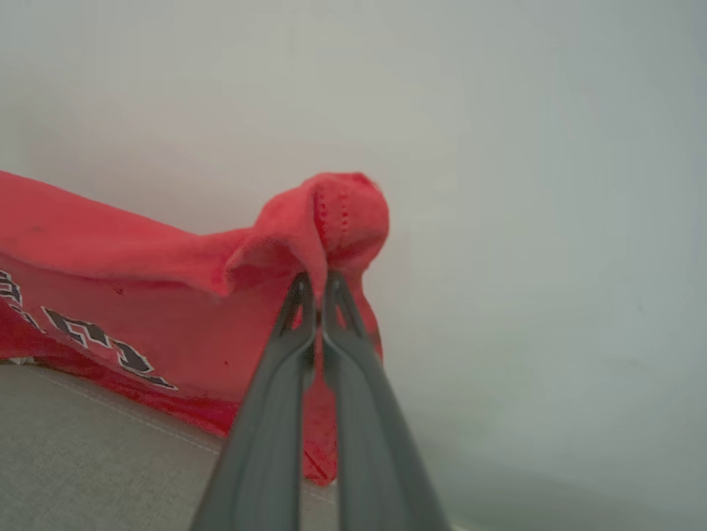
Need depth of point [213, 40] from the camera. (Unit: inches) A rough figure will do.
9 in
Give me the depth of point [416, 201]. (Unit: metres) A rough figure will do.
0.26 m
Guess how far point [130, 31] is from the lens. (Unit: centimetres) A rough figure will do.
24 cm
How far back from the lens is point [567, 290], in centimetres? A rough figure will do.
27 cm
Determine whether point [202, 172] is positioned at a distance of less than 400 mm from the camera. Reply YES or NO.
YES
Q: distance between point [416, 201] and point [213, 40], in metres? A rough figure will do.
0.18 m
